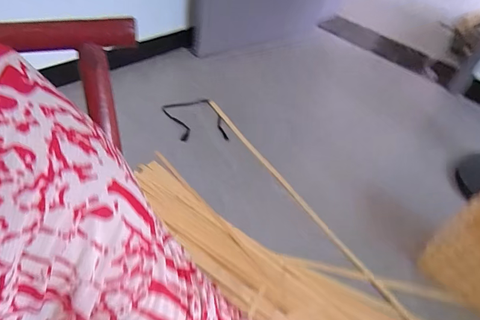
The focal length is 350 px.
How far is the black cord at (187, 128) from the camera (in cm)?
134.3
